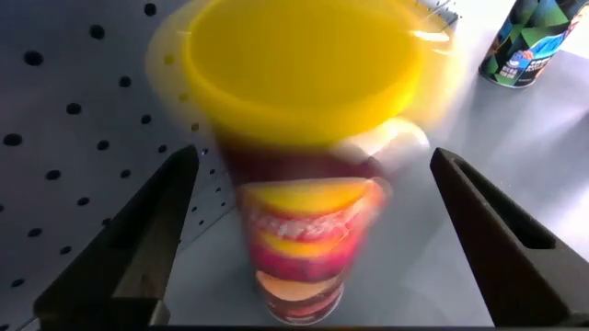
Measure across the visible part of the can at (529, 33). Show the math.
Physical size ≈ 6.7 cm
Endpoints: (508, 16), (554, 53)
Size in pixels = √((554 - 508)² + (53 - 16)²) = 59 px
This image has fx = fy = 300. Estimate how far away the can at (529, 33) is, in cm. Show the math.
Distance from the camera = focal length · physical size / size in pixels = 300 · 6.7 / 59 = 34.1 cm
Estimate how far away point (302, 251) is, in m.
0.116
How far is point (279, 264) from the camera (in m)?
0.129
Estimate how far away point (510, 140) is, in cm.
32.9
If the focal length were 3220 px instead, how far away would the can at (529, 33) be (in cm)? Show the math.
Distance from the camera = focal length · physical size / size in pixels = 3220 · 6.7 / 59 = 365.7 cm
